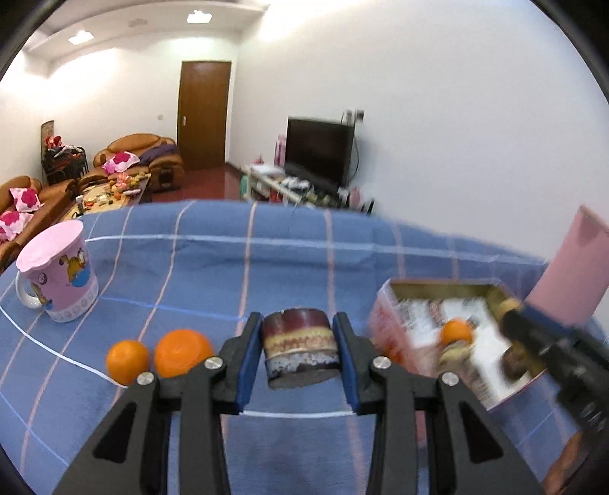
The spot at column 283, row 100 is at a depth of 2.066 m.
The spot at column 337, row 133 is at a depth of 1.371 m.
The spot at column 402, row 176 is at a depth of 1.210 m.
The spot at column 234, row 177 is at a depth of 3.461 m.
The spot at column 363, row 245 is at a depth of 0.264 m.
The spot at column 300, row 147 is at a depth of 1.739 m.
